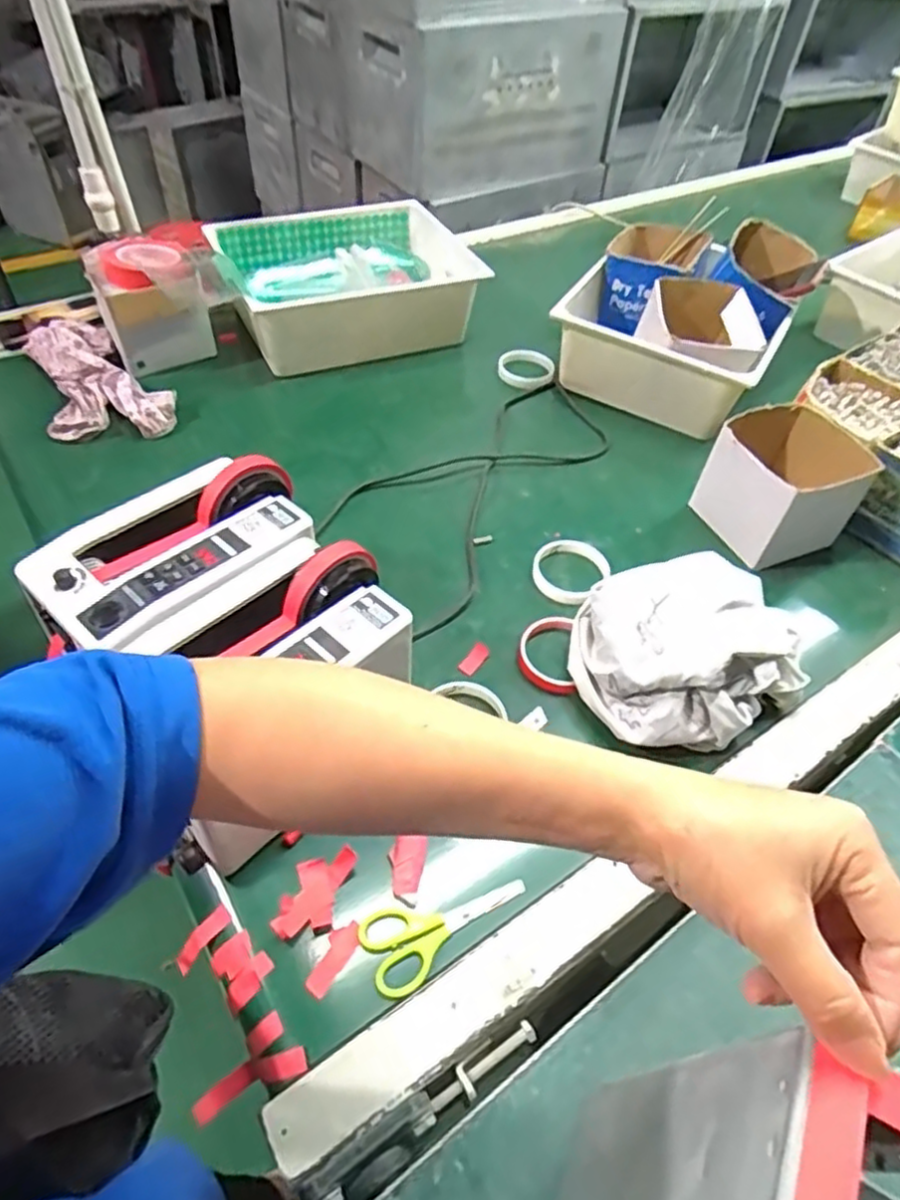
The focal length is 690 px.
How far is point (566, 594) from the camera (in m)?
0.769
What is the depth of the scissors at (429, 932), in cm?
52.3
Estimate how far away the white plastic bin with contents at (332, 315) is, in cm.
109.4
